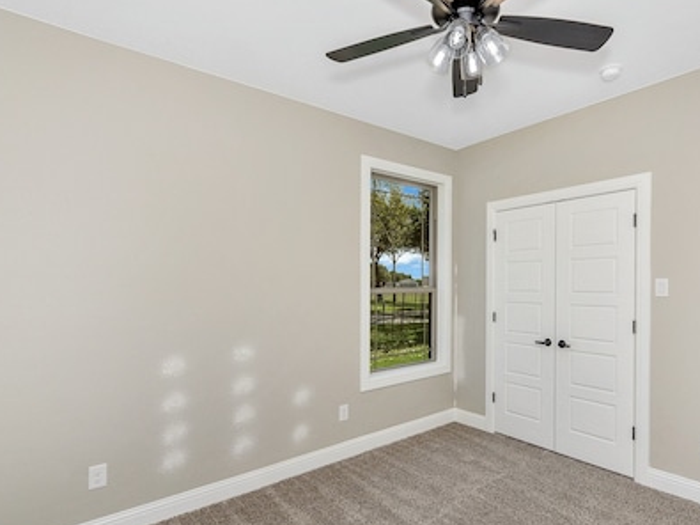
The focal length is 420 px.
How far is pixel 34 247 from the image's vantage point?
2493 millimetres

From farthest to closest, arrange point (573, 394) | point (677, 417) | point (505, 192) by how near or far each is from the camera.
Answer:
point (505, 192), point (573, 394), point (677, 417)

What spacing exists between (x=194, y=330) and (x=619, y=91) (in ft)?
10.7

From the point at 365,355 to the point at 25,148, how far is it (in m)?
2.39

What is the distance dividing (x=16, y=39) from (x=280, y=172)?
1396 millimetres

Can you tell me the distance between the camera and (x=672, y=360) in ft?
7.84

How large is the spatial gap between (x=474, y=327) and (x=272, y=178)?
2202 mm

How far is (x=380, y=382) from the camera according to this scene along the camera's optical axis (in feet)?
11.7

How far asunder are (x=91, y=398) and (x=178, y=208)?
1.16 m

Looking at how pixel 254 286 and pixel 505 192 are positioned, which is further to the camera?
pixel 505 192

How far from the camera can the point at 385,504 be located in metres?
2.53

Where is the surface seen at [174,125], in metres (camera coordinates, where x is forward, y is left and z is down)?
(2.89, 0.99, -0.80)

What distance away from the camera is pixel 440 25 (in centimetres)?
177

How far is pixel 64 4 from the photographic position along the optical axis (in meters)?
2.46

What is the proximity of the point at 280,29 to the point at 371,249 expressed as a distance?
1770mm

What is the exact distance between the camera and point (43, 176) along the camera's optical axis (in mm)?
2540

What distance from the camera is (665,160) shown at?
99.7 inches

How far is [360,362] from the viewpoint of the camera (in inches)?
137

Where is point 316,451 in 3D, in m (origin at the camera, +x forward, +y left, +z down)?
(3.18, 0.22, 1.45)

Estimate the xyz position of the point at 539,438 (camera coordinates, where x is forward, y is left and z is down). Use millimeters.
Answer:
(3187, -1603, 1487)

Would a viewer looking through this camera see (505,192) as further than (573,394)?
Yes

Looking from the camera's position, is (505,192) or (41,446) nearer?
(41,446)

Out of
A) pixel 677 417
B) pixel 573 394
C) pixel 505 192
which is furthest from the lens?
pixel 505 192
